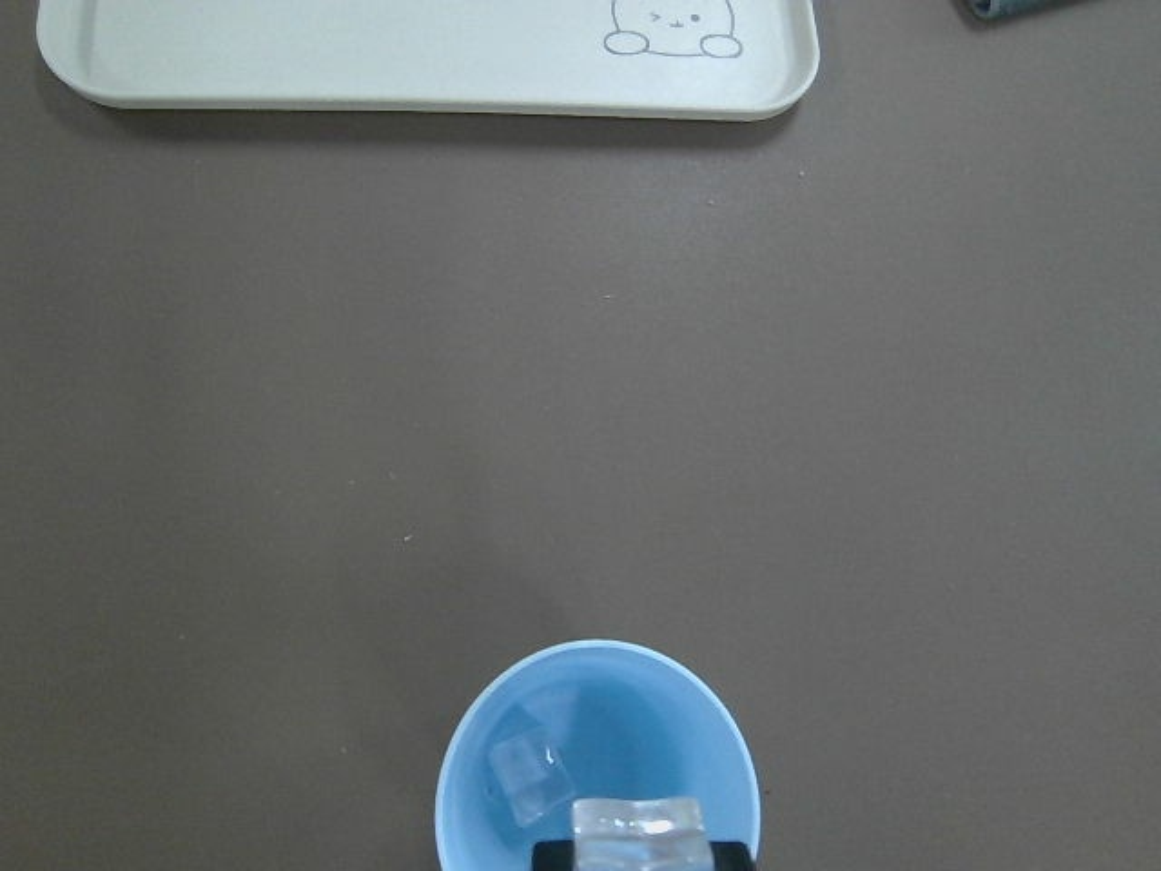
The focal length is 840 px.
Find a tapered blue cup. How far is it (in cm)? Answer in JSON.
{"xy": [628, 719], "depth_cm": 26.4}
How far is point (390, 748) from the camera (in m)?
0.270
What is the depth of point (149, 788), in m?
0.260
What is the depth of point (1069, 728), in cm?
29.5
